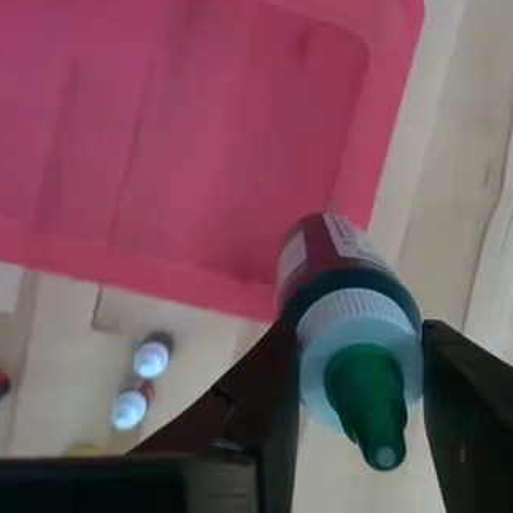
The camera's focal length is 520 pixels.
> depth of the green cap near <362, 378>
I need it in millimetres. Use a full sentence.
The range from the camera to the green cap near <362, 378> is 89 mm.
